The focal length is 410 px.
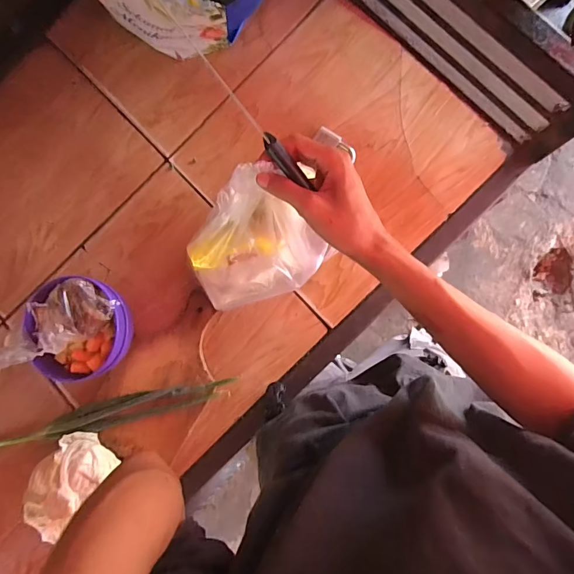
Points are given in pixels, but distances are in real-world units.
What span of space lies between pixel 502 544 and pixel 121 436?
0.574 m

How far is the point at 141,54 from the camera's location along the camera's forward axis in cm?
71.7

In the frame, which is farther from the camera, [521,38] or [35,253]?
[35,253]

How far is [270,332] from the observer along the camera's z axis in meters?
0.657

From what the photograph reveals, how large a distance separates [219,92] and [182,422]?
54.8 centimetres

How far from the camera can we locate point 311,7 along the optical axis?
67.6 cm

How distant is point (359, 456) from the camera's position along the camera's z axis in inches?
15.09

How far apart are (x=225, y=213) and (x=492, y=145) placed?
443mm

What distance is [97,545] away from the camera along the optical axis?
0.691 feet

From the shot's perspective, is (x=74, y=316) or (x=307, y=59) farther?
(x=307, y=59)

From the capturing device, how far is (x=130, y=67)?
2.354 ft

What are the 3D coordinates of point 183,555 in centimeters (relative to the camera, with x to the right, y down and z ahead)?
(-7.9, 20.4, 31.2)

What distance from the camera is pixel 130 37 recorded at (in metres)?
0.723

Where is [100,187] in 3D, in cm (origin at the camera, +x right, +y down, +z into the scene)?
(-31.9, -17.0, 69.9)

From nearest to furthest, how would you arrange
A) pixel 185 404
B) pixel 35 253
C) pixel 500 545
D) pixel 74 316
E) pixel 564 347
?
pixel 500 545 < pixel 74 316 < pixel 185 404 < pixel 35 253 < pixel 564 347

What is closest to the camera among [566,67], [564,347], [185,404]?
[566,67]

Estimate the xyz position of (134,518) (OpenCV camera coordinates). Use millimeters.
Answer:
(-93, 141, 248)

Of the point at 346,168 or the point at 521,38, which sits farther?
the point at 521,38

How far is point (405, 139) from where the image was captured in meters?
0.643

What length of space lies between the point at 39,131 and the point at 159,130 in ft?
0.671

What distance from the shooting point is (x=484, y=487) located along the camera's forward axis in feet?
0.956

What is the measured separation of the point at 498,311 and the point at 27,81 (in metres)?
1.446

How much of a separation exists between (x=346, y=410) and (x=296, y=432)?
0.223 ft
